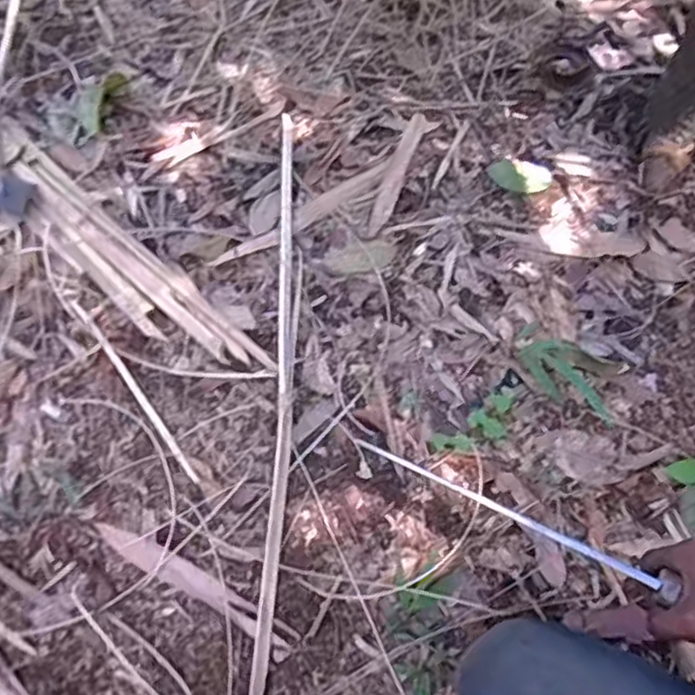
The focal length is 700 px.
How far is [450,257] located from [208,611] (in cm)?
47.0

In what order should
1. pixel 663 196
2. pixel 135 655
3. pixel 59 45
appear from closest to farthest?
pixel 135 655, pixel 663 196, pixel 59 45

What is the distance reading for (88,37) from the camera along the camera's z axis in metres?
1.021

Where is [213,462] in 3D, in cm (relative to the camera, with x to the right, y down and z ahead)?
(-13.7, 11.8, 72.1)

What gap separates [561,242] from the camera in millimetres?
842

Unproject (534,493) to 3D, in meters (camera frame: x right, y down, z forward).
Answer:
(0.186, 0.145, 0.701)

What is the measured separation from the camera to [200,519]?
0.680 meters

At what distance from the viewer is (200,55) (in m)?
1.035

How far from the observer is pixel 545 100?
999mm

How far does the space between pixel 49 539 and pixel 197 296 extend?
0.294 metres

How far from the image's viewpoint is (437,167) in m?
0.911

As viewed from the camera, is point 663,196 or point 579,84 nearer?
point 663,196

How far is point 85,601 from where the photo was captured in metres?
0.645

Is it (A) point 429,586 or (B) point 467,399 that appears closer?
(A) point 429,586

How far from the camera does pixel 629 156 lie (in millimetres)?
913

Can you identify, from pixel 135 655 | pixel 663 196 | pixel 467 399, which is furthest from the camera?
pixel 663 196

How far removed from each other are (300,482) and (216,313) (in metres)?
0.216

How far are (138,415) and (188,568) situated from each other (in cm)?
17.3

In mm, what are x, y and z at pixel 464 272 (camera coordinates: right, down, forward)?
(138, -89, 829)

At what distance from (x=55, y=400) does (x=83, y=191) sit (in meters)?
0.276

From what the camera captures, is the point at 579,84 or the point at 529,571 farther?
the point at 579,84

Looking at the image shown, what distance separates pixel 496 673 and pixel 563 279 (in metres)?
0.446

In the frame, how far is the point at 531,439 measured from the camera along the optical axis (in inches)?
28.69
